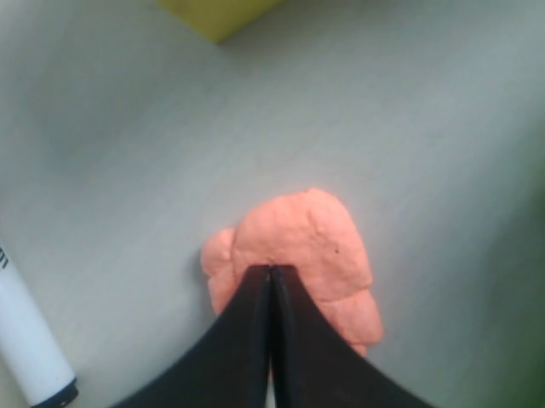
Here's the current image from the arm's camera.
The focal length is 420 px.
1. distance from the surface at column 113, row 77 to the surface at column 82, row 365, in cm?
My estimate is 8.5 cm.
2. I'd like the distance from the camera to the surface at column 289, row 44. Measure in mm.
Roughly 105 mm from the viewpoint.
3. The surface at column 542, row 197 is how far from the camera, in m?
0.104 m.
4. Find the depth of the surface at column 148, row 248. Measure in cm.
11.9 cm from the camera.
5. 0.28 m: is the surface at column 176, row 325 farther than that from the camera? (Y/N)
N
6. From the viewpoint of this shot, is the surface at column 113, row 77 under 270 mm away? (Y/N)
Y
